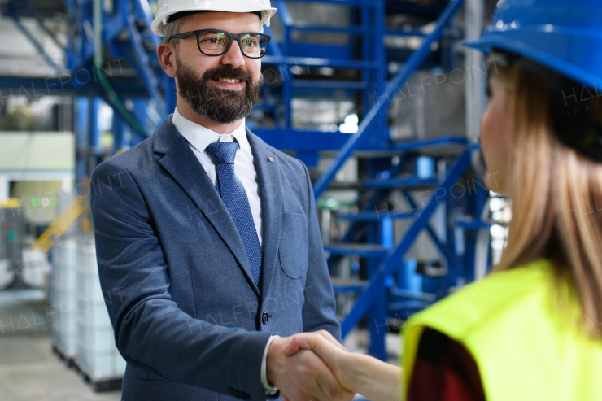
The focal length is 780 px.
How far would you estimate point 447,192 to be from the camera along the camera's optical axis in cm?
579

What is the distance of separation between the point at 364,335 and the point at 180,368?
9226mm

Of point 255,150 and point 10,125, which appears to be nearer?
point 255,150

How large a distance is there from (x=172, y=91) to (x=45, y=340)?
7380 millimetres

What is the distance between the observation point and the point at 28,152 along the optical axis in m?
21.3

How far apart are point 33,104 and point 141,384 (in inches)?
875

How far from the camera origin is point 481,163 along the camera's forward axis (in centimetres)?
571

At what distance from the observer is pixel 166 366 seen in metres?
1.80

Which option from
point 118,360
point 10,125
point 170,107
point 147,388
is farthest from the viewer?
point 10,125

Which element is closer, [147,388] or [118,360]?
[147,388]

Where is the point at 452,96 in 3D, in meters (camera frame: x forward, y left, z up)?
(6.41, -1.27, 0.87)

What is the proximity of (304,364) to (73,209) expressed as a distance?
596 inches

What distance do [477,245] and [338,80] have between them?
3205 mm

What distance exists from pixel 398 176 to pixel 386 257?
250 centimetres

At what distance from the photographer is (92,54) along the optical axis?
10.5 metres

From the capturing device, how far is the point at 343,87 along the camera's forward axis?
27.6 feet

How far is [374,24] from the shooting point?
26.2ft

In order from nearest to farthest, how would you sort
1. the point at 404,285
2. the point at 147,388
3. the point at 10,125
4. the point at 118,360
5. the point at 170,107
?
the point at 147,388 < the point at 170,107 < the point at 118,360 < the point at 404,285 < the point at 10,125

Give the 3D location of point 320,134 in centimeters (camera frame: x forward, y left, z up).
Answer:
(704, -18, 60)

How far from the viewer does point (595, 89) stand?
924 mm

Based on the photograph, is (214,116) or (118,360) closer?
(214,116)

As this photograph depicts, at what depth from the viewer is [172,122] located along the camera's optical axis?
223cm

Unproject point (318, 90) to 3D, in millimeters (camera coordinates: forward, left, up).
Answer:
(10850, -248, 1542)
